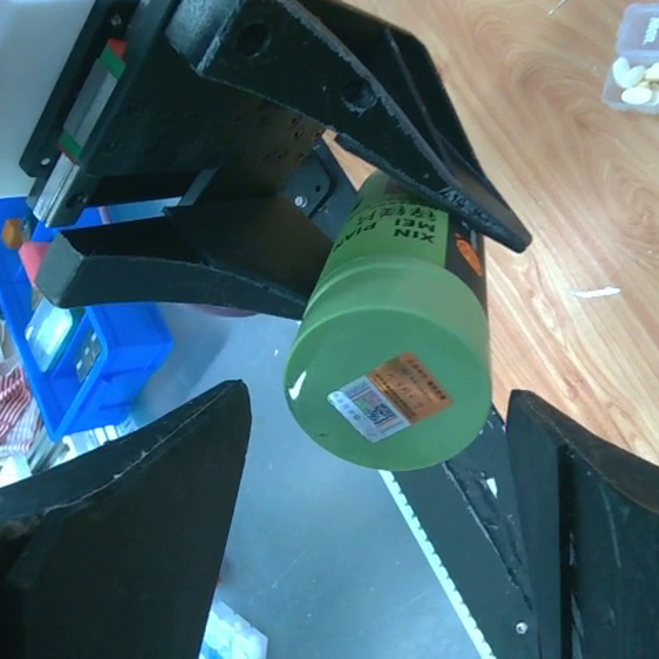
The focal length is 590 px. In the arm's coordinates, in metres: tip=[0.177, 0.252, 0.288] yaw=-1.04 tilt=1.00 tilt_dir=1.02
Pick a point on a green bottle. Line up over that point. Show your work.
Green bottle: pixel (386, 376)
Where the gripper would land: (375, 397)
Gap right in the image ≈ 0.011 m
Gap up in the image ≈ 0.007 m
Image right, in the arm's axes = (cos(yaw), sin(yaw)) = (cos(-1.04), sin(-1.04)) = (0.506, -0.862)
Image up, in the arm's axes = (-sin(yaw), cos(yaw)) = (0.862, 0.506)
Move = gap right * image right + gap up * image up = 0.011 * (0.506, -0.862) + 0.007 * (0.862, 0.506) = (0.012, -0.006) m
Goal = tip + move = (0.177, 0.252) + (0.012, -0.006) = (0.189, 0.246) m
Distance to move = sqrt(0.012^2 + (-0.006)^2) = 0.013 m
Lined up already (within 0.02 m)? 0.013 < 0.02, so yes
